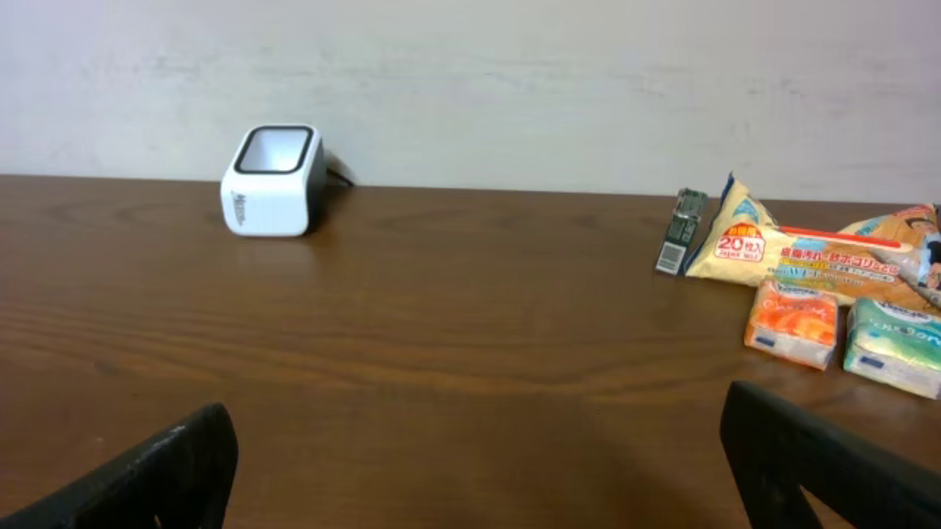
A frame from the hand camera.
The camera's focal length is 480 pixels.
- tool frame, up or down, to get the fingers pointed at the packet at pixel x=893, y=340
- down
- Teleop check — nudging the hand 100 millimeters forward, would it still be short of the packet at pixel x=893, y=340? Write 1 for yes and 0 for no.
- 1
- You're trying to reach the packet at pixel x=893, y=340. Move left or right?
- right
